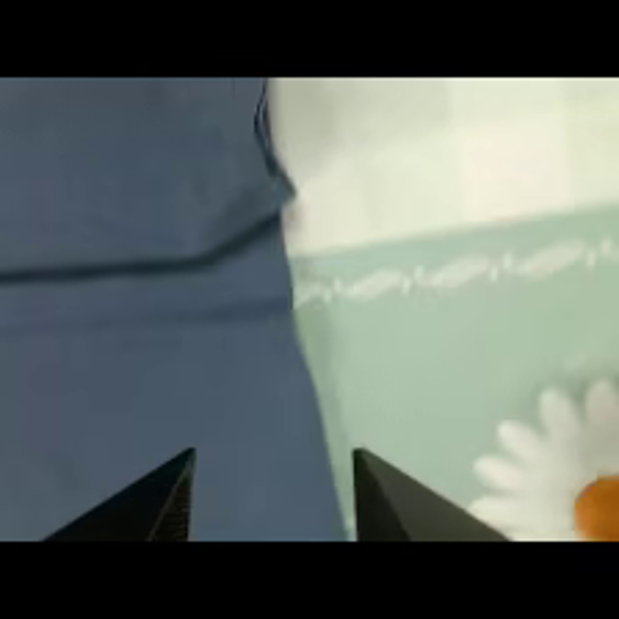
Of the spot at [250, 214] and the spot at [504, 194], which one is farther from the camera? Answer in a sentence.
The spot at [250, 214] is further.

What's the length of the vector from the spot at [617, 399] to the spot at [250, 214] (mm)? Tell me briefly.
Somewhere around 177mm.

Can you see whether the spot at [219, 504] or the spot at [509, 241] is farther from the camera? Answer in a sentence.
The spot at [219, 504] lies farther out.

Who's closer to the camera, the spot at [147, 520] or the spot at [617, 399]? Answer in a sentence.
The closer one is the spot at [147, 520].

Need depth of the spot at [496, 498] from the camera. I need it in mm. Tell me briefly.
Maybe 284mm.

